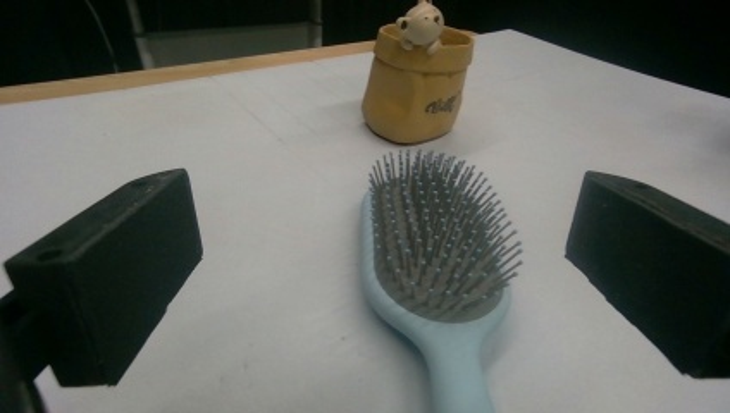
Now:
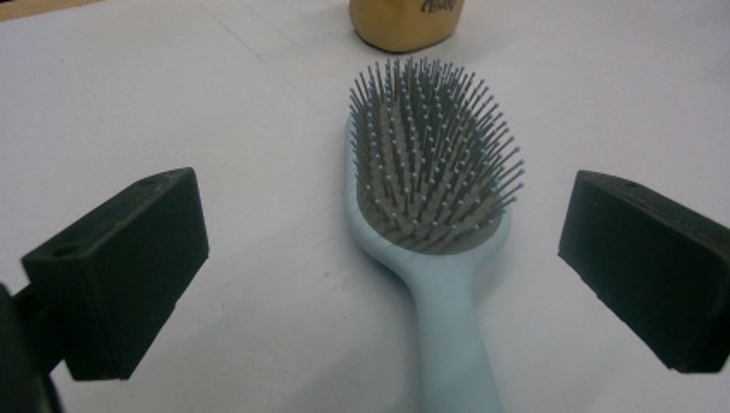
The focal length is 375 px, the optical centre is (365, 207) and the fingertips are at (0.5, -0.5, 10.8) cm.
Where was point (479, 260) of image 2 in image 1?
[486, 329]
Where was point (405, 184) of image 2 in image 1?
[418, 257]
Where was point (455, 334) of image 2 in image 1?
[468, 398]
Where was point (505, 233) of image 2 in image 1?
[506, 305]
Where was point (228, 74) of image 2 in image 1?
[252, 154]
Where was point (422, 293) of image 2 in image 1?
[435, 358]
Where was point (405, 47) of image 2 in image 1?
[409, 139]
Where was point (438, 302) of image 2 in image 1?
[450, 366]
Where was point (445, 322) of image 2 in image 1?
[458, 386]
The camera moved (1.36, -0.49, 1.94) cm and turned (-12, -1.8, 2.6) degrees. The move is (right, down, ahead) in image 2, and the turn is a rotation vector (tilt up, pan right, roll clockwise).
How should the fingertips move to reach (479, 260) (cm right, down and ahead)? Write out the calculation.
Same point in image 1: (486, 329)
Lens distortion: small
Without the rotation = (486, 329) rotated by (12, 1.8, -2.6) degrees = (497, 242)
Parallax in x = 497 − 479 = 18 px
Pixels from centre = 497 − 365 = 132 px
Depth = (focal length × move right − pixels from centre × move ahead) ÷ parallax = (375 × 1.36 − 132 × 1.94) ÷ 18 = (510 − 256.08) ÷ 18 = 253.92 ÷ 18 = 14.1 cm
Right of the camera = (x − centre x) × depth ÷ focal length = (479 − 365) × 14.1 ÷ 375 = 4.3 cm
Down from the camera = (y − centre y) × depth ÷ focal length = (260 − 207) × 14.1 ÷ 375 = 2.0 cm
From the fingertips = (right, down, depth) − fingertips = (4.3, 2.0, 14.1) − (0.5, -0.5, 10.8) = (3.8, 2.5, 3.3) cm
Between the fingers? no
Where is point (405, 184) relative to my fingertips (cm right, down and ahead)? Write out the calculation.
Same point in image 1: (418, 257)
Lens distortion: small
Without the rotation = (418, 257) rotated by (12, 1.8, -2.6) degrees = (430, 175)
Parallax in x = 430 − 405 = 25 px
Pixels from centre = 430 − 365 = 65 px
Depth = (focal length × move right − pixels from centre × move ahead) ÷ parallax = (375 × 1.36 − 65 × 1.94) ÷ 25 = (510 − 126.1) ÷ 25 = 383.9 ÷ 25 = 15.4 cm
Right of the camera = (x − centre x) × depth ÷ focal length = (405 − 365) × 15.4 ÷ 375 = 1.6 cm
Down from the camera = (y − centre y) × depth ÷ focal length = (184 − 207) × 15.4 ÷ 375 = -0.9 cm
From the fingertips = (right, down, depth) − fingertips = (1.6, -0.9, 15.4) − (0.5, -0.5, 10.8) = (1.1, -0.4, 4.6) cm
Between the fingers? no
